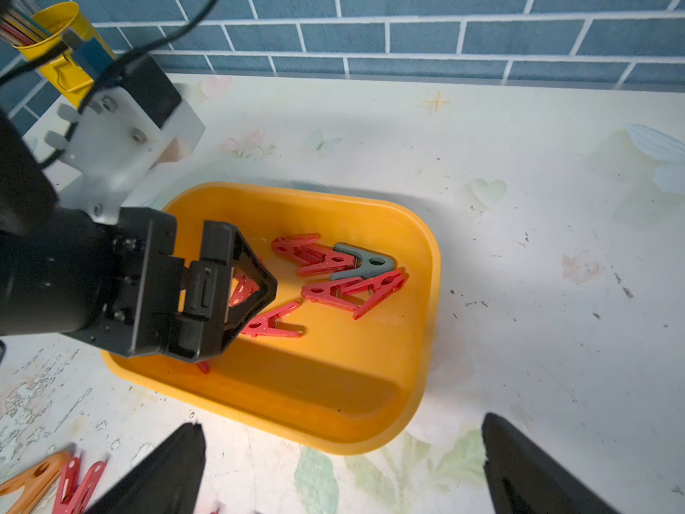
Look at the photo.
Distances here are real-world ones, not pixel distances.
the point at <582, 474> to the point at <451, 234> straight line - 19 centimetres
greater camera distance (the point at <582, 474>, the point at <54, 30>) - The point at <54, 30>
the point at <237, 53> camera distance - 48 centimetres
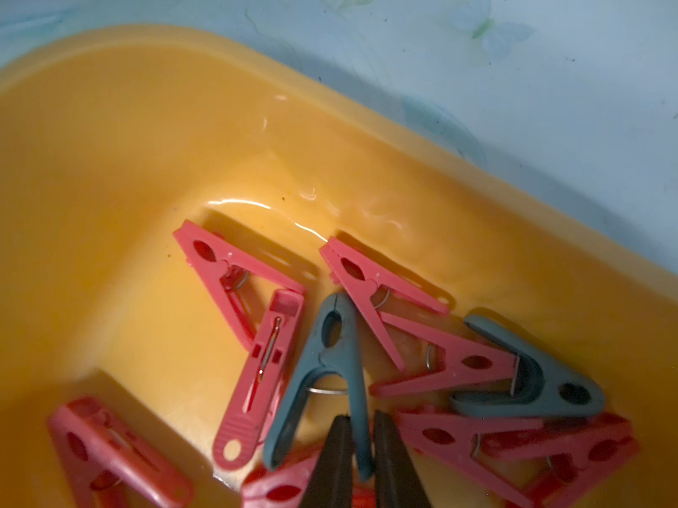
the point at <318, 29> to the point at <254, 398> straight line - 17 centimetres
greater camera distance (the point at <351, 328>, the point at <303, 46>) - The point at <303, 46>
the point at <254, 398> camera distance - 11 centimetres
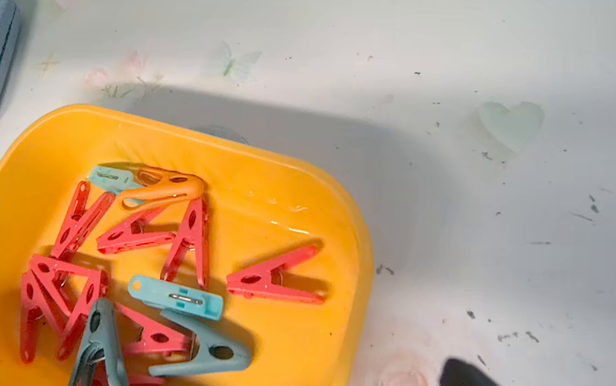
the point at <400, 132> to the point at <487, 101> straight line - 6 centimetres
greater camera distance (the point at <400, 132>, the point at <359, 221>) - The point at <400, 132>
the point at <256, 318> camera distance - 29 centimetres
